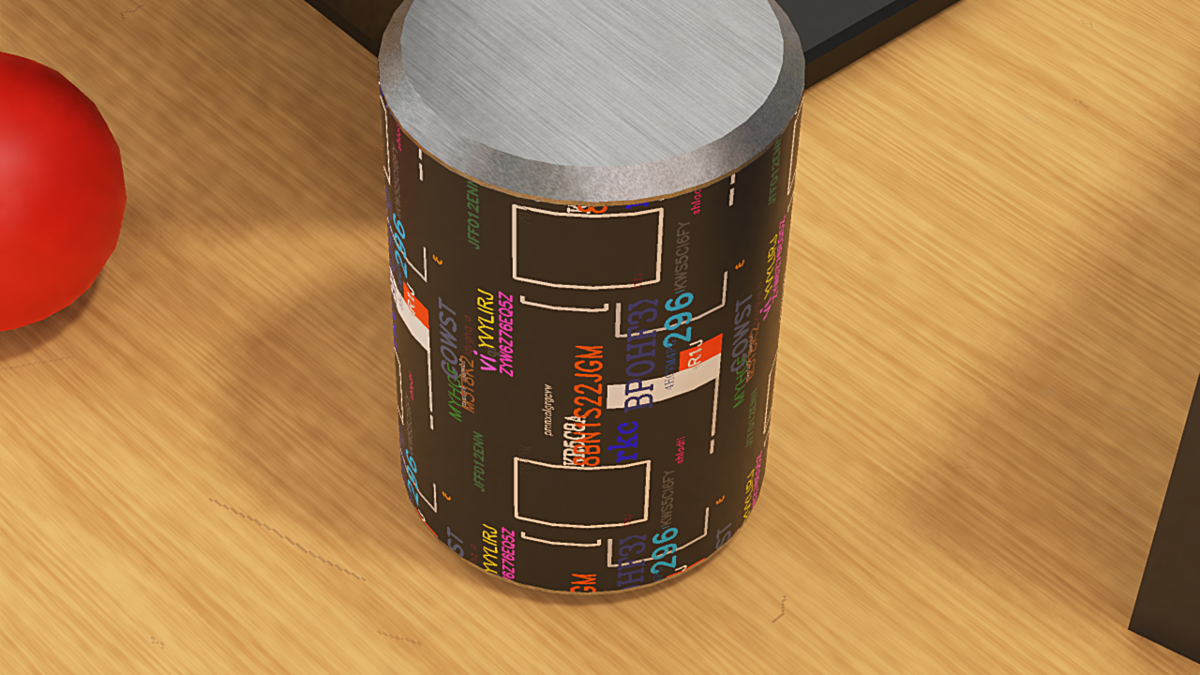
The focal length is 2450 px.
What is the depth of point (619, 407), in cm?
43.4
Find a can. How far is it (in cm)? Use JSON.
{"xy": [587, 276], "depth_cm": 41.1}
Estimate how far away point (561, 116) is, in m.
0.408
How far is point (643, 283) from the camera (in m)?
0.414
